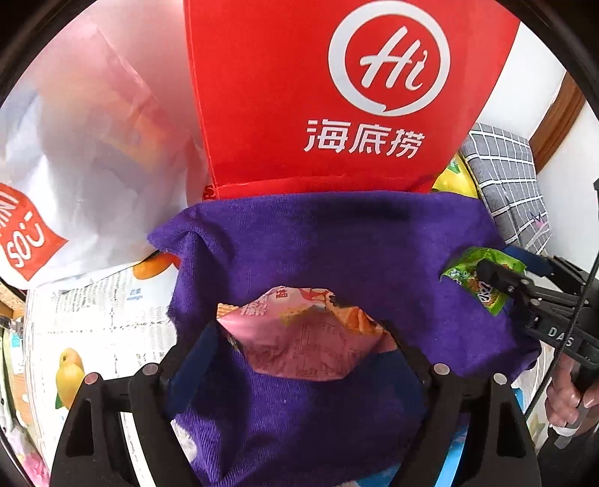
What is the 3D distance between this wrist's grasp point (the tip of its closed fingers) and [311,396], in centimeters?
6.1

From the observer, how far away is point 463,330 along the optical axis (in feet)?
0.56

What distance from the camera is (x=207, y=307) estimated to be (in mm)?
137

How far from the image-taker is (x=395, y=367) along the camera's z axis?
83mm

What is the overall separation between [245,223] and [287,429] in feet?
0.51

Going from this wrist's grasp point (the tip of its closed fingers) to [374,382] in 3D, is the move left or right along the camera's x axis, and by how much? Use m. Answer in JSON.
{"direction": "right", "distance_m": 0.059}

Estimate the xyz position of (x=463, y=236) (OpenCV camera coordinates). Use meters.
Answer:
(0.198, -0.028, 0.217)

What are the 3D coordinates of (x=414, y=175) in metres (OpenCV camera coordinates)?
(0.111, -0.079, 0.183)

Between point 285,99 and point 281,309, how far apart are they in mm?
114

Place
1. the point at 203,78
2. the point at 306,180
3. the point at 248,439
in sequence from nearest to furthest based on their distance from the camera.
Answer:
the point at 203,78 → the point at 248,439 → the point at 306,180

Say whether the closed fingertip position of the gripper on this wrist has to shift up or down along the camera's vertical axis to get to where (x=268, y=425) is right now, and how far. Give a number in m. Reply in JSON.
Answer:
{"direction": "down", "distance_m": 0.074}

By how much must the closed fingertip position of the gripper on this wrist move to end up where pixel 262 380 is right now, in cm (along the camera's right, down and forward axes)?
(-2.2, 4.9, 1.3)

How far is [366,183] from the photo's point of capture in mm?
184

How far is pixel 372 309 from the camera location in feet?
0.57

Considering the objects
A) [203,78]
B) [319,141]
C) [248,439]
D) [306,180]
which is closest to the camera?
[203,78]

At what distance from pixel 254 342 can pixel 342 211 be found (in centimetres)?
13.3

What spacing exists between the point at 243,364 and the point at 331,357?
0.07 meters

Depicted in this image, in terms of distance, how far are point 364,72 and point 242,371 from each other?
204 mm

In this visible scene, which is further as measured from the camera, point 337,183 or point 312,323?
point 337,183

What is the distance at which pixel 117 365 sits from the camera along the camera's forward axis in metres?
0.13

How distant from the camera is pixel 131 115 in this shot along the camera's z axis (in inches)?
3.73

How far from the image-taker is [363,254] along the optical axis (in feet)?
0.64

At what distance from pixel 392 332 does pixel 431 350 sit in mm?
106

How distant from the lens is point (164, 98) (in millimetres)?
150

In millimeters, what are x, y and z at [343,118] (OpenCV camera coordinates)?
(31, -90, 124)

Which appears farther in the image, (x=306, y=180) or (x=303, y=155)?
(x=306, y=180)

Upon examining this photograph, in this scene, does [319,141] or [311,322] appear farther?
[319,141]
